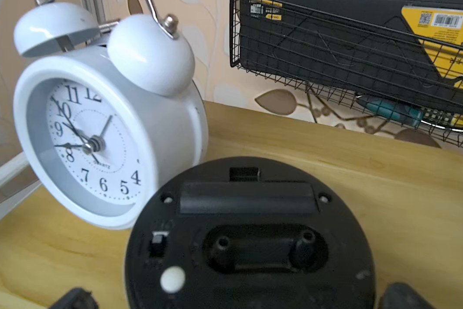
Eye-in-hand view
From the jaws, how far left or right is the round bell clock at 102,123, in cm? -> Close to 6.1 centimetres left.
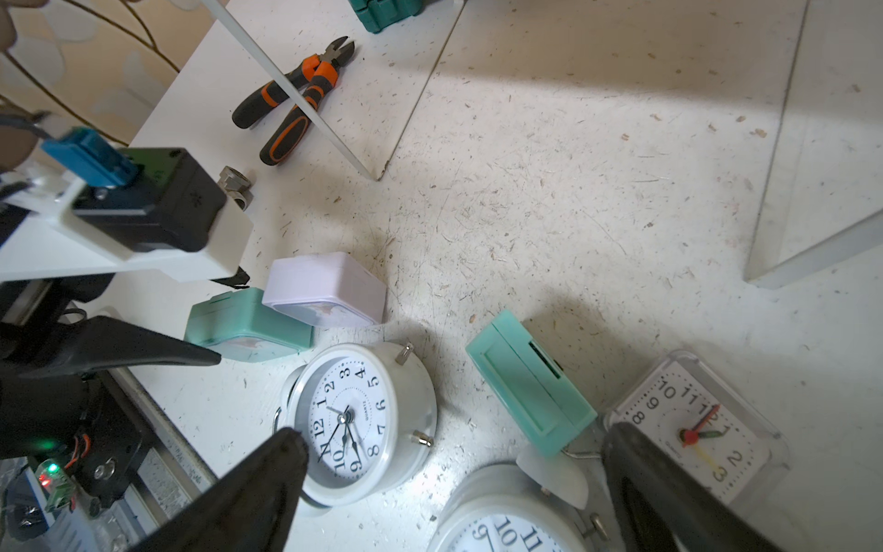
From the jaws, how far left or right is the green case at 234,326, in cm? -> Close to 14.4 centimetres left.
